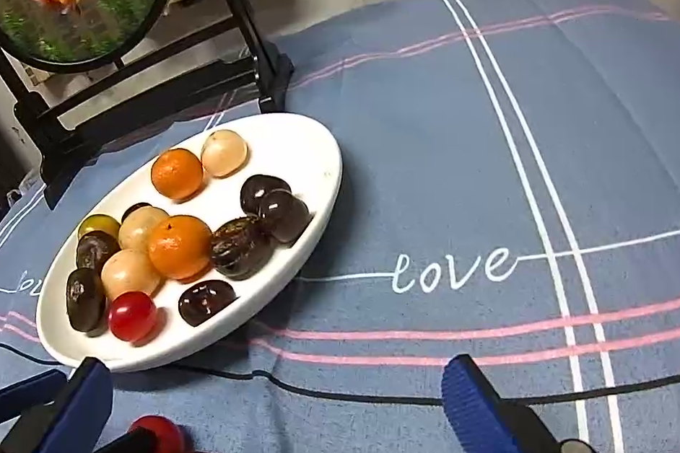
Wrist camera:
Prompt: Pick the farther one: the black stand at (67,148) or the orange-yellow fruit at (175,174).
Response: the black stand

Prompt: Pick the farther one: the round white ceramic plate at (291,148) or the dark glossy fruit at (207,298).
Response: the round white ceramic plate

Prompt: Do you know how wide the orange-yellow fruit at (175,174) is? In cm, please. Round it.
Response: 4 centimeters

